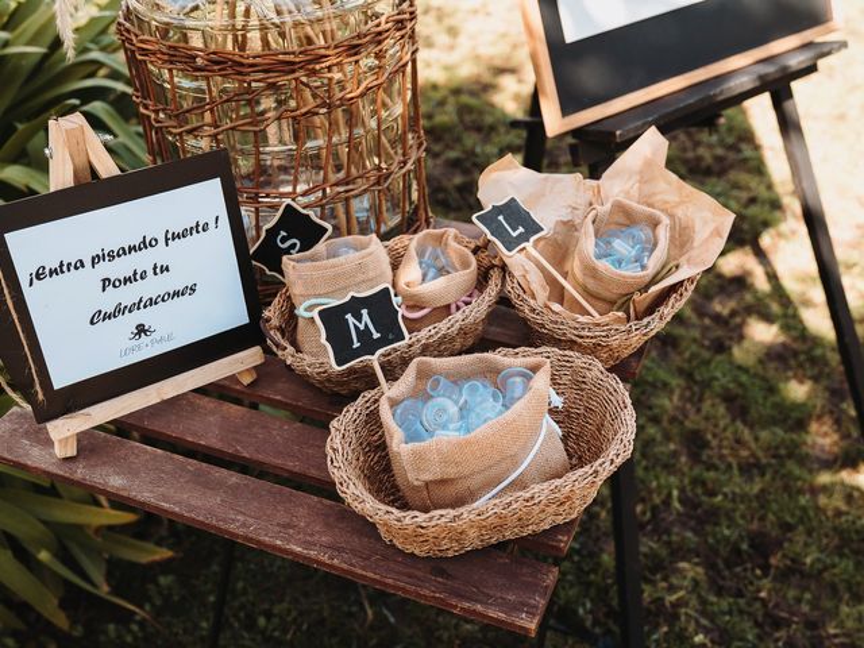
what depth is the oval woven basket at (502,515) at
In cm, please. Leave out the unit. 100.2
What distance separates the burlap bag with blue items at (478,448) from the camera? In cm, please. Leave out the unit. 100.7
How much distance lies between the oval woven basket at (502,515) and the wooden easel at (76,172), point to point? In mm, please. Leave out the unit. 433
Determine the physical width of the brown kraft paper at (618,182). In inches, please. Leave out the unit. 8.9
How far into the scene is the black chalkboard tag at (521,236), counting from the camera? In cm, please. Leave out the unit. 118.2
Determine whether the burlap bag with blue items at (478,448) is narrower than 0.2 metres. Yep
